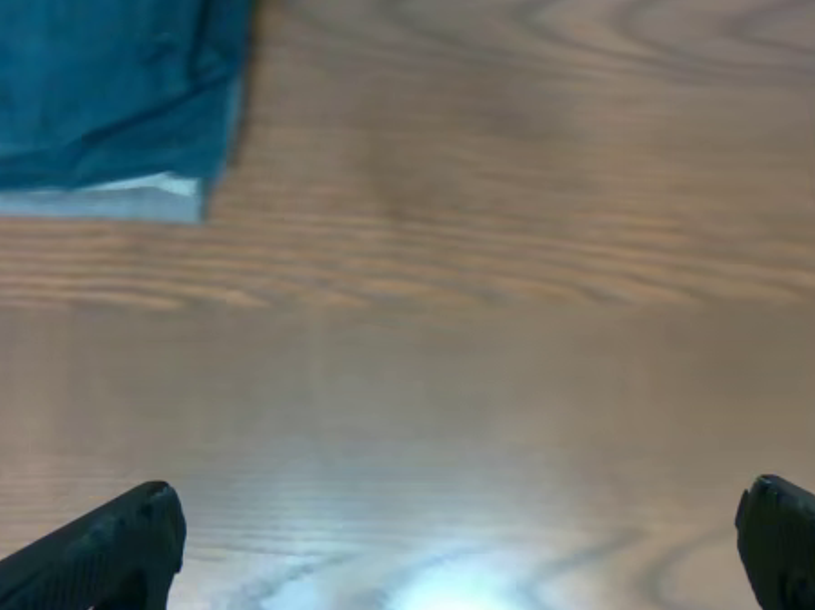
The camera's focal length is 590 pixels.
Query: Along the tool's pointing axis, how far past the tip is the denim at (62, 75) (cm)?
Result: Approx. 32.6 cm
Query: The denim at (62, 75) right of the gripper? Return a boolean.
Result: False
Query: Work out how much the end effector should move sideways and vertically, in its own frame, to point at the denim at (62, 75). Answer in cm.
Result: 25.6 cm to the left, then 3.9 cm up
